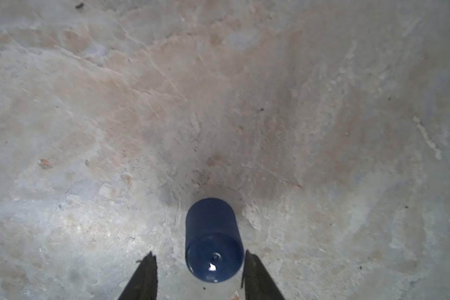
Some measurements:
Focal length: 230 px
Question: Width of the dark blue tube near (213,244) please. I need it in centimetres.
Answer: Somewhere near 2.3 cm.

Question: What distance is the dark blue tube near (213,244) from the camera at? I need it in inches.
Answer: The dark blue tube near (213,244) sits about 3.7 in away.

